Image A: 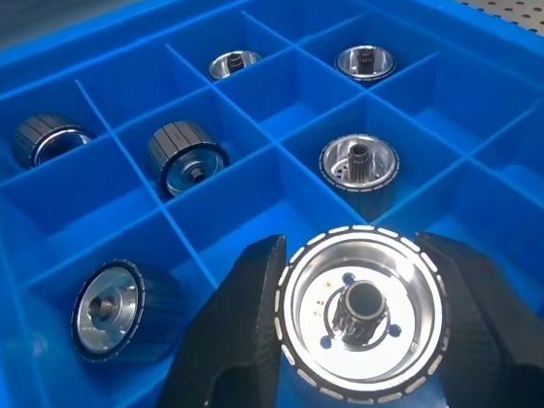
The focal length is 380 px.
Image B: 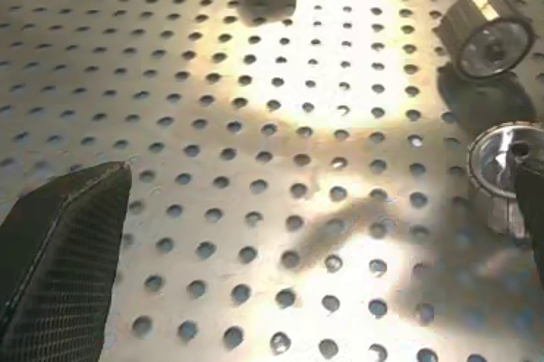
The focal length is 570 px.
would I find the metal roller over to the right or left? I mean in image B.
right

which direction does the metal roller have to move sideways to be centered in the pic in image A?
right

